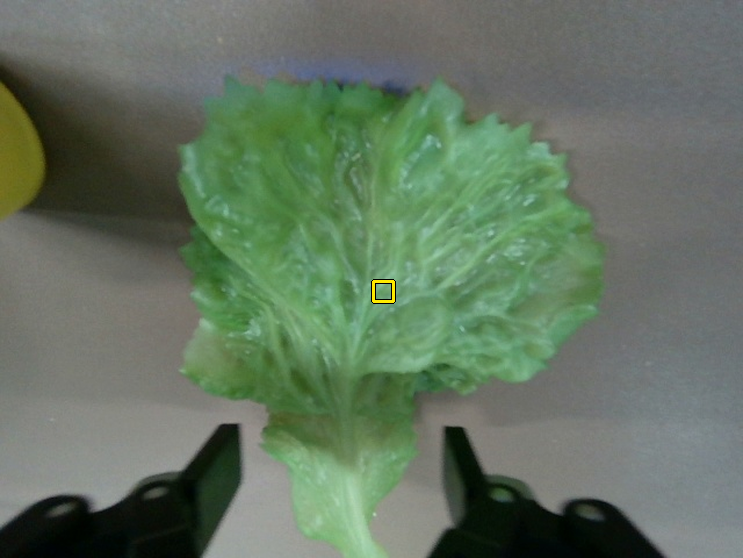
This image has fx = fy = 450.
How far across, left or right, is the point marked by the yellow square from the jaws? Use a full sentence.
For the fingers to line up with the point marked by the yellow square, the hand should shift 0.013m right.
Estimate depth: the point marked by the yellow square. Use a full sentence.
The estimated depth of the point marked by the yellow square from the camera is 0.121m.
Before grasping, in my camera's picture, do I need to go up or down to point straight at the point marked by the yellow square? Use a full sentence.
In the camera picture, the jaws need to travel toward the point marked by the yellow square by going up.
